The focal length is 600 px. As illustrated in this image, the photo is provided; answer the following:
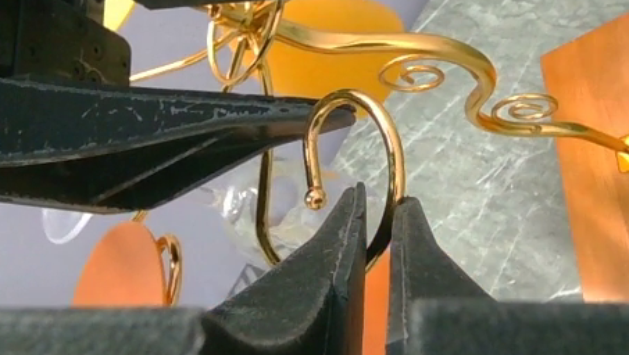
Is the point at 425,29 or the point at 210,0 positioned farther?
the point at 425,29

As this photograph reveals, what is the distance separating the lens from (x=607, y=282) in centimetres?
40.1

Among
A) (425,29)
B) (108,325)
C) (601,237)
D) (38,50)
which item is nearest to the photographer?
(108,325)

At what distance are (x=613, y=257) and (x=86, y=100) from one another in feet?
1.223

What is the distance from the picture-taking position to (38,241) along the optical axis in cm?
67.2

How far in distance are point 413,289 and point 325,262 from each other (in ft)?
0.061

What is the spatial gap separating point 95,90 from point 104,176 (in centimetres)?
3.9

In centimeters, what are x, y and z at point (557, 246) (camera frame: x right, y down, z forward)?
(19.3, 5.5, 46.2)

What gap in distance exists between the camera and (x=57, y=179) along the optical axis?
0.176 meters

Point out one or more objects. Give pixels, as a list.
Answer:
- gold wire wine-glass rack (418, 61)

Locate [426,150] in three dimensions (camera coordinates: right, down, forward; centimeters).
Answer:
(11.6, -2.8, 61.1)

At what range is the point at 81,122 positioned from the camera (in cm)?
14.8

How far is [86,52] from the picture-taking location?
19.4 centimetres

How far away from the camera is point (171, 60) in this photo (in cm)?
62.7

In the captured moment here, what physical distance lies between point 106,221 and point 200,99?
56.4cm

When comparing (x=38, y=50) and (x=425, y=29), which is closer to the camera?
(x=38, y=50)

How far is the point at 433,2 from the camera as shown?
676 mm

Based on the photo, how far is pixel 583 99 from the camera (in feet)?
1.490
